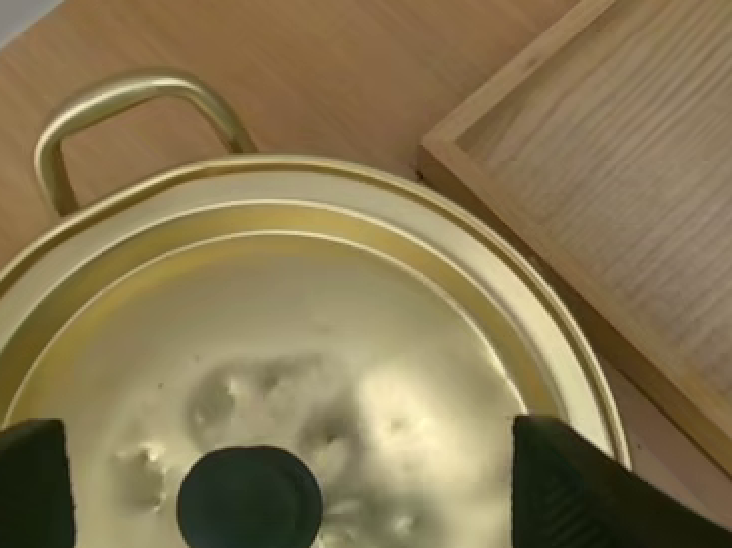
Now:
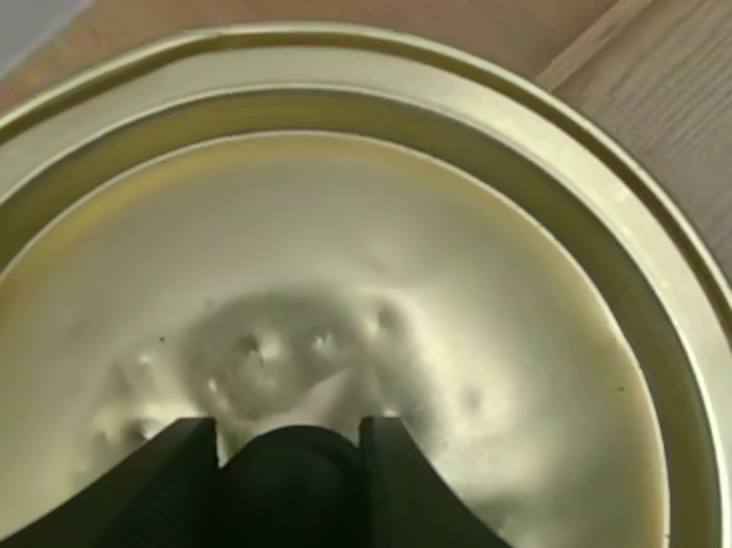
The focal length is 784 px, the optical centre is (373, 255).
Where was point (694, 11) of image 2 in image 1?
[619, 47]
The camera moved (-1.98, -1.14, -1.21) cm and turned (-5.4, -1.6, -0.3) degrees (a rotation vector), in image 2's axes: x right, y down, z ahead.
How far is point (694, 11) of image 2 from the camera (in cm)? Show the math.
Match in image 1: (619, 47)
Lens distortion: small
With the camera's turn undone = (619, 47) rotated by (5.4, 1.6, 0.3) degrees = (653, -35)
Parallax in y = -35 - 11 = -46 px
Pixels from centre = -35 - 255 = -290 px
Depth = (focal length × move down - pixels from centre × move ahead) / parallax = (784 × (-1.14) - (-290) × (-1.21)) / (-46) = (-893.76 - 350.9) / (-46) = -1244.66 / (-46) = 27.1 cm
